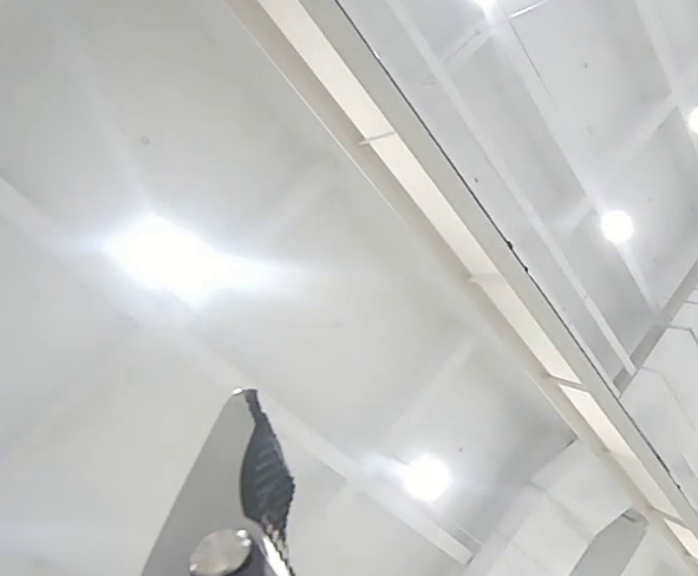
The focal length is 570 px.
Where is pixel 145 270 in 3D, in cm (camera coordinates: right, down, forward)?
(-128.4, -11.1, 409.5)

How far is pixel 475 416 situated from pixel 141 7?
364.0cm

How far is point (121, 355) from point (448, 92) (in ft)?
9.146

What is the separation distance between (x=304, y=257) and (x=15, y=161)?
1.780 meters

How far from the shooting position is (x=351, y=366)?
423.1 centimetres

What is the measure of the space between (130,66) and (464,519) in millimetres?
4013

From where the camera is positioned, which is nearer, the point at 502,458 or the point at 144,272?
the point at 144,272

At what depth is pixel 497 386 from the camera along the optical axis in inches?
177.94

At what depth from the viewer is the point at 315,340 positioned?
416.0 centimetres

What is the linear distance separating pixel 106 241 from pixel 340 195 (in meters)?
1.506

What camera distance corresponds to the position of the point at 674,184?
5.191 meters

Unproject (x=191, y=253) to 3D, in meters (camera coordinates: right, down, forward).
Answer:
(-1.012, -0.234, 4.146)

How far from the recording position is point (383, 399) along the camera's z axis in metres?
4.295

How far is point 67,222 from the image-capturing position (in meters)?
4.061

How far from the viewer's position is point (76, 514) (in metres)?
3.922

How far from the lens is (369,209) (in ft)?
13.760

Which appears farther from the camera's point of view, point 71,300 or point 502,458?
point 502,458

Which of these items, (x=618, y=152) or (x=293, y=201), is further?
(x=618, y=152)

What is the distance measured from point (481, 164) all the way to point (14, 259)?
121.10 inches

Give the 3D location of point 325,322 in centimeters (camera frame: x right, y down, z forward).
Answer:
(-16.1, 22.9, 417.8)

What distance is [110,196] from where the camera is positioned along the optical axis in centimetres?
411.8
